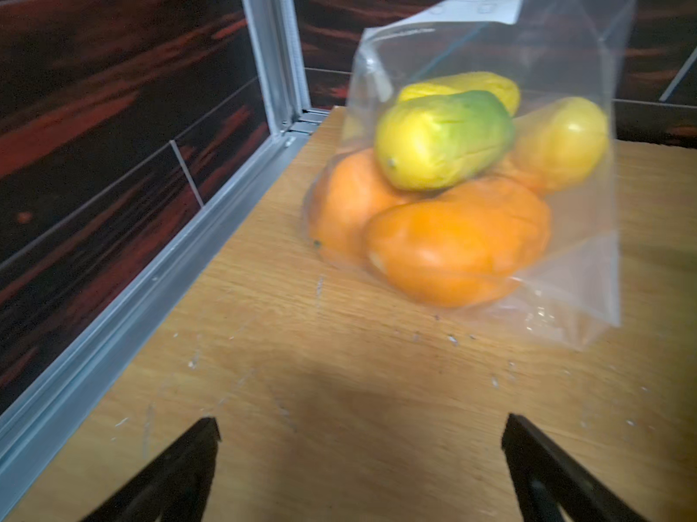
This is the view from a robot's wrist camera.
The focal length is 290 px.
Input: Which is the more distant of the surface at (376, 463) and the surface at (275, 259)?
Output: the surface at (275, 259)
Input: Which is the more distant of the surface at (461, 118) and the surface at (44, 175)?
Output: the surface at (44, 175)
Input: Which is the more distant of the surface at (406, 457) and the surface at (30, 35)?
Output: the surface at (30, 35)
Input: Camera-to-surface at (557, 365) range?
Output: about 17.9 centimetres
Input: How much is the distance from the surface at (406, 457) to the surface at (275, 259)?
Output: about 16.5 centimetres
Input: Can you estimate how far the surface at (557, 365) is from the surface at (30, 35)?
Output: about 39.8 centimetres
